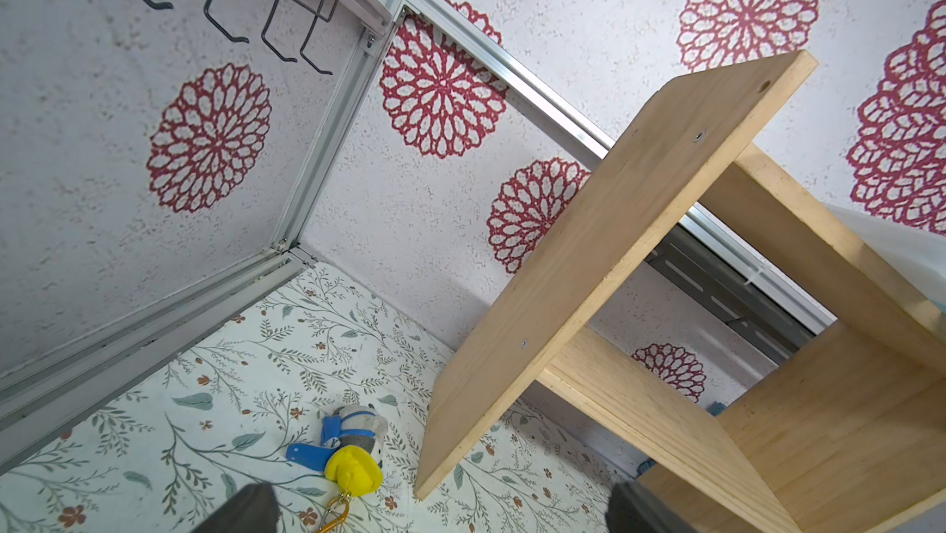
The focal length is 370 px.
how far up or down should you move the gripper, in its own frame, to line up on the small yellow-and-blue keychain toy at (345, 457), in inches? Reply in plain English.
It's 8.2 inches down.

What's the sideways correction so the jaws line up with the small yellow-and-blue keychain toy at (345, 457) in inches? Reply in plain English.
Roughly 4.1 inches to the left.

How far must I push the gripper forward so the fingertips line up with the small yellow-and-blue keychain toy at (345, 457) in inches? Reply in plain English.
7.5 inches forward.

